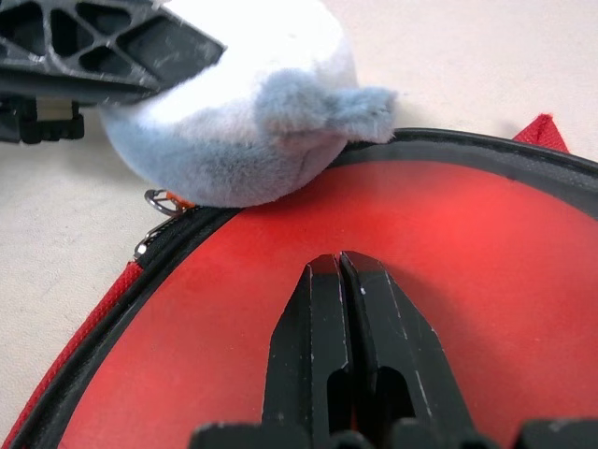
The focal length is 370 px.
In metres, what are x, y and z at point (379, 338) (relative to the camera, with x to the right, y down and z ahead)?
(0.015, 0.020, 0.065)

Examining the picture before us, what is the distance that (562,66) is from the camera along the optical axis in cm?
16.1

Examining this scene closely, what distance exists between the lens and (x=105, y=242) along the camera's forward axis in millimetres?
136

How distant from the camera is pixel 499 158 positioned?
116mm

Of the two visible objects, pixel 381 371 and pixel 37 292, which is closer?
pixel 381 371

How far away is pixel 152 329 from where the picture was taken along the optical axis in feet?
0.332

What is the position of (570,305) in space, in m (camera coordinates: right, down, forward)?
(0.070, 0.021, 0.092)

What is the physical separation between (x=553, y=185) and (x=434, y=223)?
39mm

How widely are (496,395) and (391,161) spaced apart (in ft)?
0.234

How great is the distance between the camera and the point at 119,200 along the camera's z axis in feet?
0.481

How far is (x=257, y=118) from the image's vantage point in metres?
0.089

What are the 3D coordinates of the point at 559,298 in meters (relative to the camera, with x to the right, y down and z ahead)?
(0.068, 0.019, 0.093)

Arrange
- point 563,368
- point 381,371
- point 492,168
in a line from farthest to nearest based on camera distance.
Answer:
point 492,168
point 563,368
point 381,371

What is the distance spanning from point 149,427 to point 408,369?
66mm

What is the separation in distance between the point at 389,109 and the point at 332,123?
13 millimetres

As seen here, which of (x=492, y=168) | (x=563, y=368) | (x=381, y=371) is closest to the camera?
(x=381, y=371)

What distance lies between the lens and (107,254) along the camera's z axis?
0.438 feet

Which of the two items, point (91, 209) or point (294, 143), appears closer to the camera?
point (294, 143)

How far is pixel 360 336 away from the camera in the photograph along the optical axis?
0.069m

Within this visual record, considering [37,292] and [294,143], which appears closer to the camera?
[294,143]

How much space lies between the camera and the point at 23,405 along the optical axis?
10.9 centimetres

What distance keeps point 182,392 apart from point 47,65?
0.087 meters

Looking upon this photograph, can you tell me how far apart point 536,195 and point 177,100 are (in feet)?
0.347
